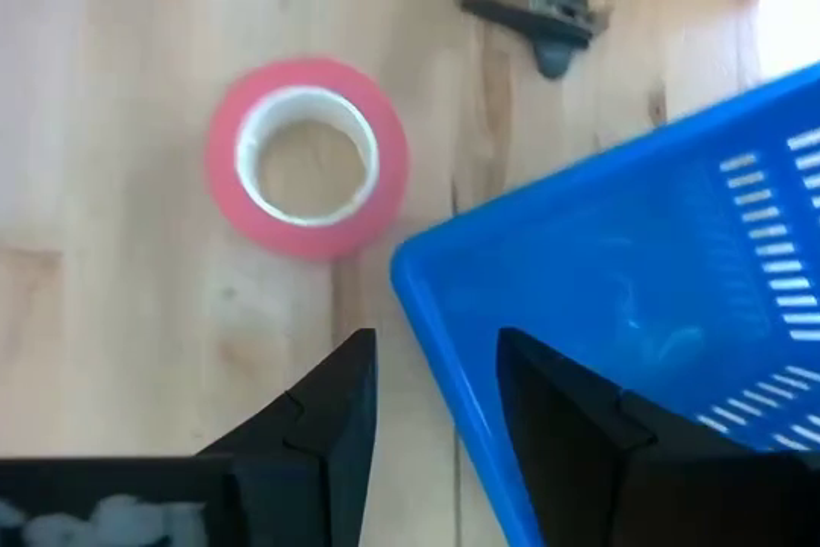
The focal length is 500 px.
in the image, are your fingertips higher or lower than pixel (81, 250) Lower.
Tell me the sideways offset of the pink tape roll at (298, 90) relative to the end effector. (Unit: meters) Left: 0.043 m.
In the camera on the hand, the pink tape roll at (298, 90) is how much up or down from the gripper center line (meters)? Up: 0.054 m.
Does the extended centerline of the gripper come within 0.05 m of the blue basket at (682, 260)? No.
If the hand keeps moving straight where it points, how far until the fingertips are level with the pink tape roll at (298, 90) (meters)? 0.066 m.
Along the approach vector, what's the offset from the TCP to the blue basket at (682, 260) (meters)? 0.085 m.
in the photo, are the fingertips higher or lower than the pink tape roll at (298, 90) Lower.
